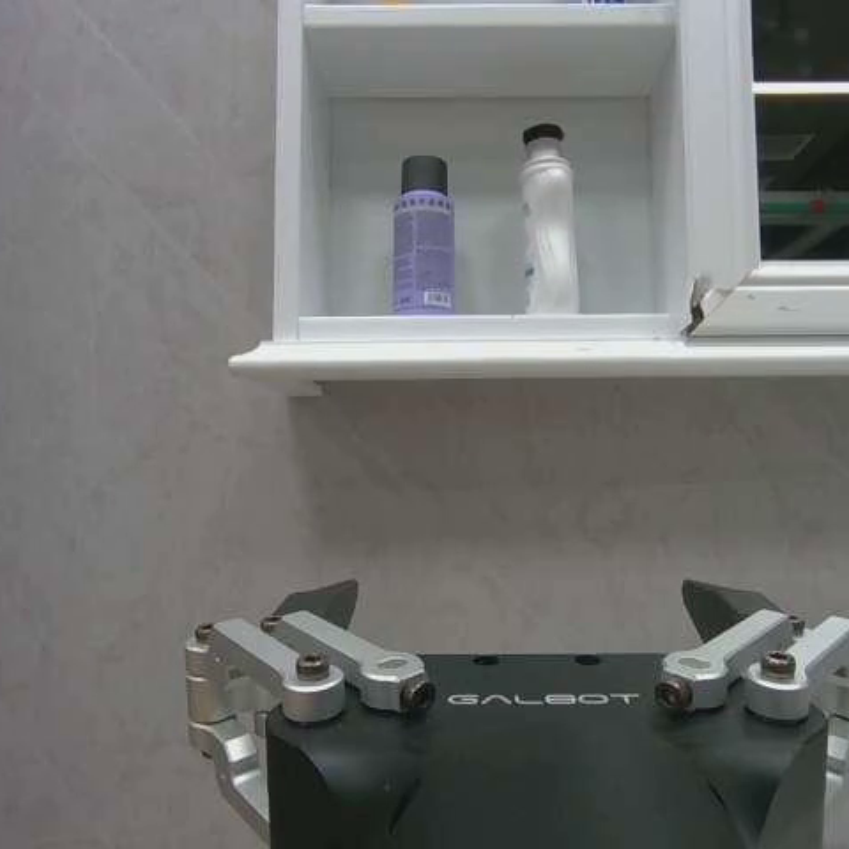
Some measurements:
> How much is the width of the purple bottle seen at (423, 237)?
4.3 centimetres
> How far does the purple bottle seen at (423, 237) extend at its longest?
11.6 centimetres
> Range to the white bottle seen at (549, 227)?
49.8 centimetres
